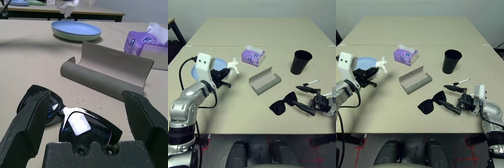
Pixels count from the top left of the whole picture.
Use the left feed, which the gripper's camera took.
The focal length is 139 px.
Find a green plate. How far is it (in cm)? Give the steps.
Pixel: (74, 36)
Opposite edges: (54, 34), (97, 38)
Size in the image = sqrt((97 - 54)^2 + (38 - 34)^2) = 43 px
Physical size ≈ 15.0 cm
Distance from the camera = focal length * physical size / size in the image = 139 * 15.0 / 43 = 48.5 cm
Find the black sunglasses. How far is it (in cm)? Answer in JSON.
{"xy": [77, 121], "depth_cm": 15.9}
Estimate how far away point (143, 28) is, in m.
0.860
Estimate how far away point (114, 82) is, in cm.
23.4
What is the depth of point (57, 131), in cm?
16.6
